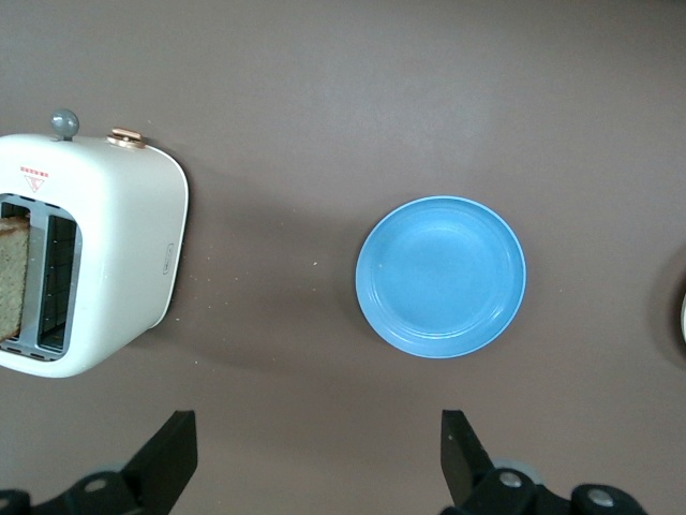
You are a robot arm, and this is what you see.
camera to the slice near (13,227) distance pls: About 13.7 in
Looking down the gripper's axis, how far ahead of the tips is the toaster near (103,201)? About 7.8 in
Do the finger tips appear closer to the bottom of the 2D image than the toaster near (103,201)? Yes
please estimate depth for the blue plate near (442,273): About 19.9 in
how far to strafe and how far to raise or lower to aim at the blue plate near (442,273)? Right: 5.0 in; up: 0.7 in
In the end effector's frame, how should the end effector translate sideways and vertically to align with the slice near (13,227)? Left: 10.7 in; up: 2.9 in
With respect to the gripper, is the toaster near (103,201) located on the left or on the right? Left
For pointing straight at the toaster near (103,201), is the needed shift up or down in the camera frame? Up
